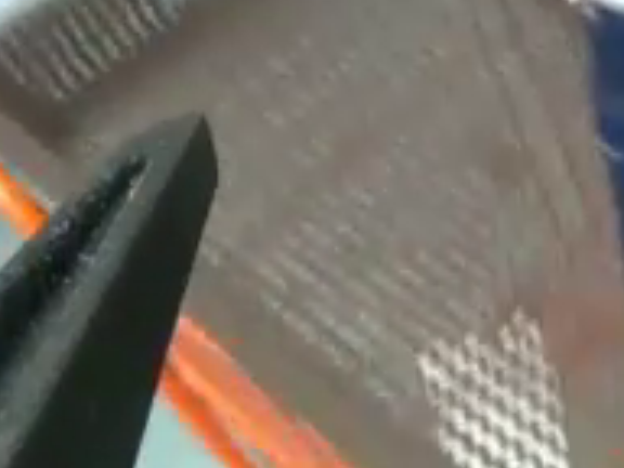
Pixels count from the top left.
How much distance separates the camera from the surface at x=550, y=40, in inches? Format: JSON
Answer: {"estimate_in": 24.0}
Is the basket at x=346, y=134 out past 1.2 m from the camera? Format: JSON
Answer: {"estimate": false}
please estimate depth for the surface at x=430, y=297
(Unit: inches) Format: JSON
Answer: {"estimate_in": 21.4}
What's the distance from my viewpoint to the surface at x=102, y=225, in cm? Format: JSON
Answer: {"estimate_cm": 11.4}
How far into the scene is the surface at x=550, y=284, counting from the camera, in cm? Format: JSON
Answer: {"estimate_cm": 52.1}
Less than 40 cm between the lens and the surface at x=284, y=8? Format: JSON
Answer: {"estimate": false}
